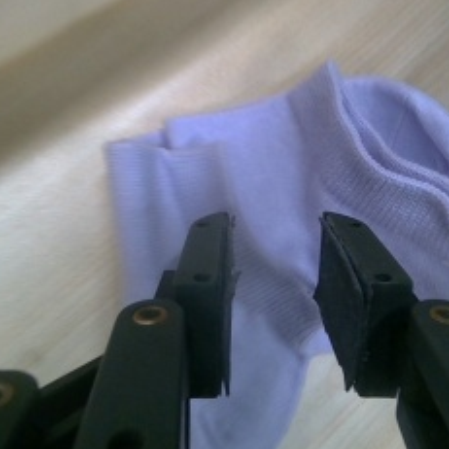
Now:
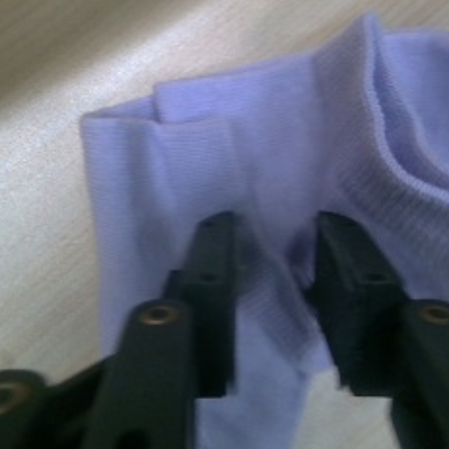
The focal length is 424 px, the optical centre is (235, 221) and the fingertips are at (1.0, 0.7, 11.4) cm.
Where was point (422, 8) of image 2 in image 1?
[368, 61]
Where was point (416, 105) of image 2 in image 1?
[373, 128]
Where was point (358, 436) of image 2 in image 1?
[340, 418]
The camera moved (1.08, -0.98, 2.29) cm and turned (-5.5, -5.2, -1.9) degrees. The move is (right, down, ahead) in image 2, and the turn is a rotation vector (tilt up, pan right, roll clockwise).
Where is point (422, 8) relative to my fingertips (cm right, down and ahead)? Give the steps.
Same point in image 1: (368, 61)
Lens distortion: small
Without the rotation = (368, 61) rotated by (5.5, 5.2, 1.9) degrees = (425, 12)
Parallax in y = 12 - 8 = 4 px, too small to triangulate
Depth by eye ≈ 12.7 cm
Right of the camera ≈ 5.7 cm
Down from the camera ≈ -6.5 cm
Offset = (right, down, depth) - fingertips = (5.7, -6.5, 12.7) - (1.0, 0.7, 11.4) = (4.7, -7.2, 1.3) cm
Between the fingers? no
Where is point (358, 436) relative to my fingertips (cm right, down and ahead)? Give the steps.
Same point in image 1: (340, 418)
Lens distortion: small
Without the rotation = (340, 418) rotated by (5.5, 5.2, 1.9) degrees = (371, 379)
Parallax in y = 379 - 436 = -57 px
Pixels from centre = 379 - 221 = 158 px
Depth = (focal length · move down - pixels from centre · move ahead) / parallax = (424 · (-0.98) - 158 · 2.29) / (-57) = (-415.52 - 361.82) / (-57) = -777.34 / (-57) = 13.6 cm
Right of the camera = (x - centre x) · depth / focal length = (358 - 235) · 13.6 / 424 = 3.9 cm
Down from the camera = (y - centre y) · depth / focal length = (436 - 221) · 13.6 / 424 = 6.9 cm
Offset = (right, down, depth) - fingertips = (3.9, 6.9, 13.6) - (1.0, 0.7, 11.4) = (2.9, 6.2, 2.2) cm
Between the fingers? no
